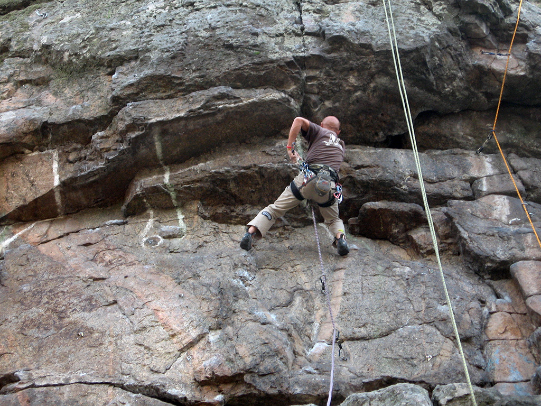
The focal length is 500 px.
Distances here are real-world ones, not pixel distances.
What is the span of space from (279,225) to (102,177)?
228cm

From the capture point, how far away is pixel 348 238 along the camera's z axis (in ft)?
20.5

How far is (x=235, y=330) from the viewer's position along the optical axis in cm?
477

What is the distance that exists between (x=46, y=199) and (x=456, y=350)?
4.98 meters

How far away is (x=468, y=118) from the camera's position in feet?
23.8

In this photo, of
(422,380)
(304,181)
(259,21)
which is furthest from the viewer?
(259,21)

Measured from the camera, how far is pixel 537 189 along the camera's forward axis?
6.52 metres

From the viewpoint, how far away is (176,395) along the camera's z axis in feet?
13.8

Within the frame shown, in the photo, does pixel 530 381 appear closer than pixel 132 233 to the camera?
Yes

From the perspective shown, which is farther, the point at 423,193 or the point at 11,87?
the point at 11,87

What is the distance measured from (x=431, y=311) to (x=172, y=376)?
2.62m

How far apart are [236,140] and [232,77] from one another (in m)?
0.80

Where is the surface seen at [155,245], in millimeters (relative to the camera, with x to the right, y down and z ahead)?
(-1341, 490, 5891)

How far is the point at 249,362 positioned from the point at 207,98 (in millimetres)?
3234

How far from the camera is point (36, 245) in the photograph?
19.5 ft

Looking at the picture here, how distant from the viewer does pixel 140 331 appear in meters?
4.68

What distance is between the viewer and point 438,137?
7.19m

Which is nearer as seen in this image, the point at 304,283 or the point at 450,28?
the point at 304,283

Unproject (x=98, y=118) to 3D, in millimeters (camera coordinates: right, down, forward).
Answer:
(-2191, -1074, 6430)

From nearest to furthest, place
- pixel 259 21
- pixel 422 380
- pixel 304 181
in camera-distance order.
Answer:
pixel 422 380, pixel 304 181, pixel 259 21

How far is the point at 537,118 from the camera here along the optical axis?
7.20 m

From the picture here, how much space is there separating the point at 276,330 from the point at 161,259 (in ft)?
5.22

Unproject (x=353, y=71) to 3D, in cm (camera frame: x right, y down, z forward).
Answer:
(111, -176, 674)
